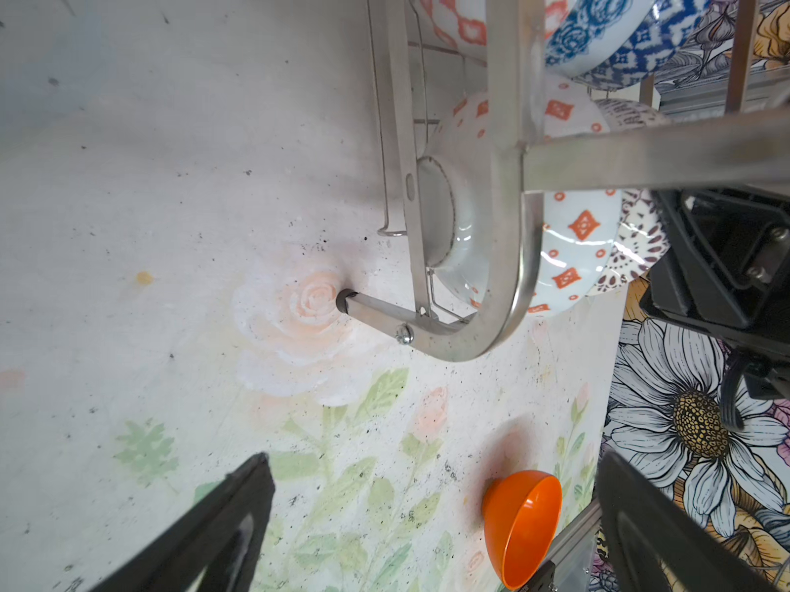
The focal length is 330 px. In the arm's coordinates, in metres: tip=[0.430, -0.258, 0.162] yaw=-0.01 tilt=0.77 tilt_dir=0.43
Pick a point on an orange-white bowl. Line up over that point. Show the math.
Orange-white bowl: pixel (582, 240)
Spot straight below the gripper: (272, 342)
Error right in the image ≈ 0.078 m
Error up in the image ≈ 0.060 m
Image right, in the arm's axes = (cos(yaw), sin(yaw)) = (cos(-0.01), sin(-0.01)) = (1.000, -0.010)
Image up, in the arm's axes = (-sin(yaw), cos(yaw)) = (0.010, 1.000)
Move = error right × image right + error up × image up = 0.078 × (1.000, -0.010) + 0.060 × (0.010, 1.000) = (0.079, 0.059) m
New position = tip + move = (0.430, -0.258) + (0.079, 0.059) = (0.509, -0.199) m
Distance to move = √(0.079² + 0.059²) = 0.099 m
Lined up to begin with (within 0.02 m)? 0.099 ≥ 0.02, so no
